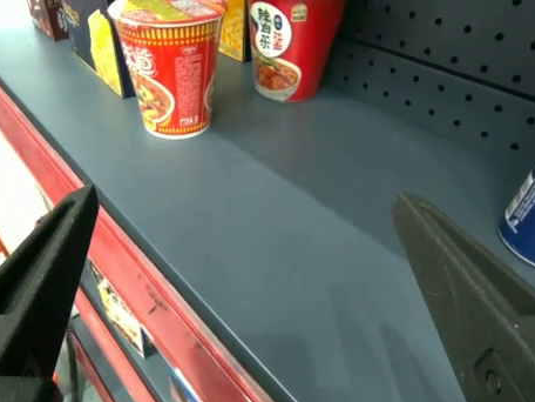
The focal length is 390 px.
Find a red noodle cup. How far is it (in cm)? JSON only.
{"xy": [293, 24], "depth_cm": 36.6}
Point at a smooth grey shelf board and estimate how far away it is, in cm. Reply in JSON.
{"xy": [249, 205], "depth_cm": 30.1}
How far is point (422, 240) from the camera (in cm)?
10.4
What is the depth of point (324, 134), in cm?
37.1
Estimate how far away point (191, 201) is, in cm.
30.4
